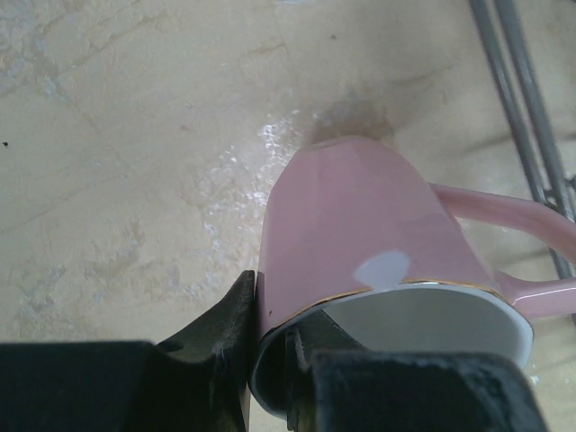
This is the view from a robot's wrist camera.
If I'm looking through this camera, how far away is the pink cup located at (x=360, y=226)? 10.5 cm.
how much further back is the point at (x=139, y=310) compared to the point at (x=489, y=212) 15.5 cm.
Let me know the depth of the point at (x=25, y=294). 29.5 cm.
If I'm looking through this camera, how far away is the point at (x=147, y=259)? 26.7 cm.
What is the distance between the camera and the point at (x=511, y=316)? 10.0 cm.
How far is the point at (x=401, y=257) from me, looking through this camera? 9.3 cm.
Estimate depth: the point at (x=29, y=217). 26.6 cm.
